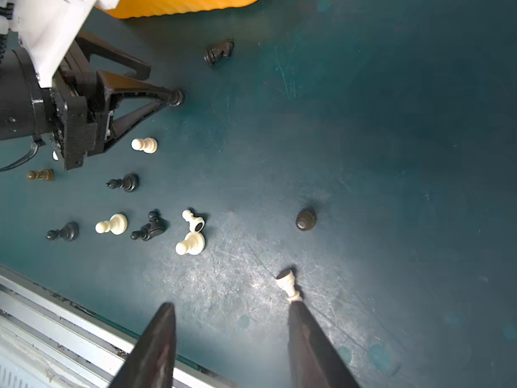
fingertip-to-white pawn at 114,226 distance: 0.257 m
